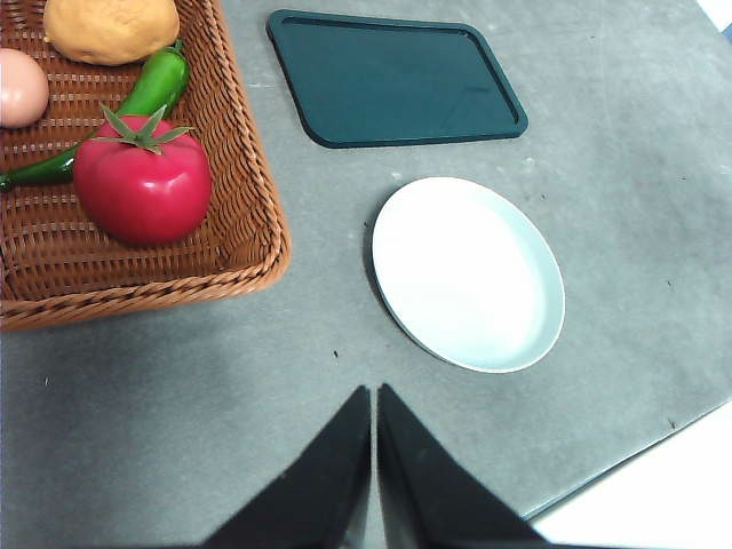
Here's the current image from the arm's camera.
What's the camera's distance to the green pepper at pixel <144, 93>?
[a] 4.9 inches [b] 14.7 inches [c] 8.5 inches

b

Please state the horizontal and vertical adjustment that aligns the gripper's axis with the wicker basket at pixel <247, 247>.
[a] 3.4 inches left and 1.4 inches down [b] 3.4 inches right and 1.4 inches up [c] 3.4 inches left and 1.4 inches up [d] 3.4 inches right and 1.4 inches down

a

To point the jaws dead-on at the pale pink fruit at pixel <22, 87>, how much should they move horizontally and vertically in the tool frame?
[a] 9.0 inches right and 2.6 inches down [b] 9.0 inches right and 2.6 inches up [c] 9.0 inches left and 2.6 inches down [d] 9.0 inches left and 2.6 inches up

d

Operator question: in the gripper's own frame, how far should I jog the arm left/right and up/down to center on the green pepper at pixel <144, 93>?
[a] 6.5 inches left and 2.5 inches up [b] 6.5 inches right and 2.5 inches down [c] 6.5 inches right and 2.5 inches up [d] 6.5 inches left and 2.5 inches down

a

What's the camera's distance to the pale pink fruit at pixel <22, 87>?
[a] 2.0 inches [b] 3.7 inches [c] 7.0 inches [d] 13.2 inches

d

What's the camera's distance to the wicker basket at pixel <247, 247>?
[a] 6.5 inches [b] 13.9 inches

b

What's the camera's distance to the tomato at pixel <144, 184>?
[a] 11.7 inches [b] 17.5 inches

a

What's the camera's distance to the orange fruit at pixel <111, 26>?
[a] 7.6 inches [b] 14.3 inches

b

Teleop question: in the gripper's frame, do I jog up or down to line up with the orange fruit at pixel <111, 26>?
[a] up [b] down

a

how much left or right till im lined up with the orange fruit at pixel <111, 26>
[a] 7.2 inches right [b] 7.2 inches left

b

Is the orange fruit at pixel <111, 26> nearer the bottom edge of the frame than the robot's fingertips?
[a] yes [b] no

b

